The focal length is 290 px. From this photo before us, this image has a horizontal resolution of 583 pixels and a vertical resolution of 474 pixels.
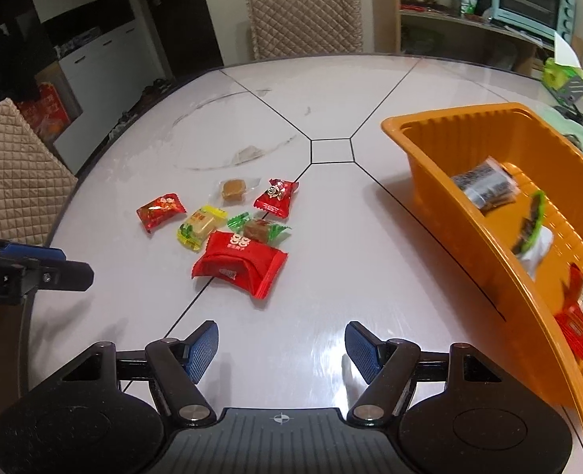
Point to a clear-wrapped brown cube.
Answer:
(235, 189)

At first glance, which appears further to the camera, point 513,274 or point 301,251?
point 301,251

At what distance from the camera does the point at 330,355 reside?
0.181 m

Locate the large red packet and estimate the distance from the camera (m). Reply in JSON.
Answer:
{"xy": [239, 263], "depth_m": 0.206}

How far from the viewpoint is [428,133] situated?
228 mm

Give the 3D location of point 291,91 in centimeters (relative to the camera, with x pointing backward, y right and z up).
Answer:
(-42.9, 0.2, 22.9)

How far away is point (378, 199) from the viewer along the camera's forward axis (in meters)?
0.261

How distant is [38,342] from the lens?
20.7 cm

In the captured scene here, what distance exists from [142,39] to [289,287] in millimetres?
3196

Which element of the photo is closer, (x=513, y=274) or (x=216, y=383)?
(x=513, y=274)

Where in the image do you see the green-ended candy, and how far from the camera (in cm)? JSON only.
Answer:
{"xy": [259, 230], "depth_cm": 22.9}

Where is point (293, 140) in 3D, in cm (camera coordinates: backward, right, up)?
(-33.5, 0.2, 11.2)

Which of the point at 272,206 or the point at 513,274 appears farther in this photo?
the point at 272,206

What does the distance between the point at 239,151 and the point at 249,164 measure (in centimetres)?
3.1

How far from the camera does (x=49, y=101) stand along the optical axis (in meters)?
1.429

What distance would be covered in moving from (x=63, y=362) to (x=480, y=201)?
0.392 meters

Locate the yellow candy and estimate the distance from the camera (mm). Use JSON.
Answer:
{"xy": [197, 227], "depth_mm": 250}

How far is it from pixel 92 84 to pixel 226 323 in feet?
8.191

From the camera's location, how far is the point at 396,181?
0.273 m

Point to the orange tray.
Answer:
(492, 259)

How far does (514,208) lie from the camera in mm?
232

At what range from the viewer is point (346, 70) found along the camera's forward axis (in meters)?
0.471
